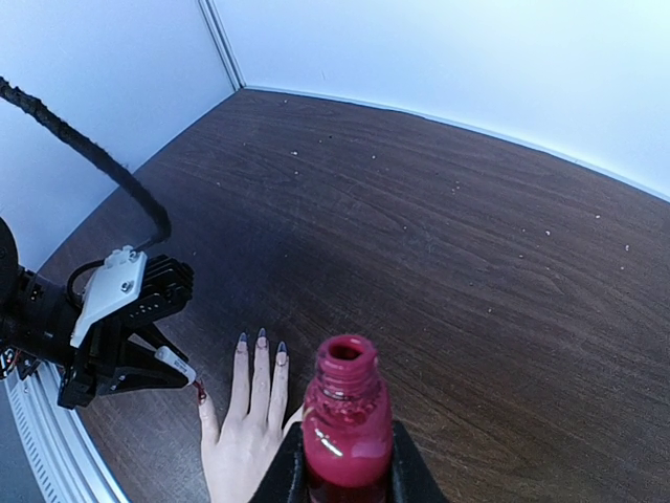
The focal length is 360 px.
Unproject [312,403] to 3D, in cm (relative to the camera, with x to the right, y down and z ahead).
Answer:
(-0.6, 3.2, 6.8)

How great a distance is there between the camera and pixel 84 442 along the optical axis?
0.323 meters

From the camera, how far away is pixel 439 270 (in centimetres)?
38.8

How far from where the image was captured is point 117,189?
668 millimetres

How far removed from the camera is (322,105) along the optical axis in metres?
0.678

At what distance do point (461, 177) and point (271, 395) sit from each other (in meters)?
0.370

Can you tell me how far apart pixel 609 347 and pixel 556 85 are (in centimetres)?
36.4

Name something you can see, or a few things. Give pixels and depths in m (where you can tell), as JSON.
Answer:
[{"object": "black cable", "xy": [94, 157]}, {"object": "open red bottle", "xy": [345, 419], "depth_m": 0.064}]

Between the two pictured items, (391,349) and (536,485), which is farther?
(391,349)

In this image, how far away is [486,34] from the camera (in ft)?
1.397

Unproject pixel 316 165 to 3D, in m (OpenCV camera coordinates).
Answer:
(-0.037, -0.133, 0.552)

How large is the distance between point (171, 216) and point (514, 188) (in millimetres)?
538

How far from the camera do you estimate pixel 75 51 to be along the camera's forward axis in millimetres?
508

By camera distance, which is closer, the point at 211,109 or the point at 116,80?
the point at 116,80

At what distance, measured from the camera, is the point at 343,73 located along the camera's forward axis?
0.655 meters

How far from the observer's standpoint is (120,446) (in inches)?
12.49

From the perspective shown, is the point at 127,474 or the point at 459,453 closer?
the point at 459,453

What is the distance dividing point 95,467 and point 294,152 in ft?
1.833
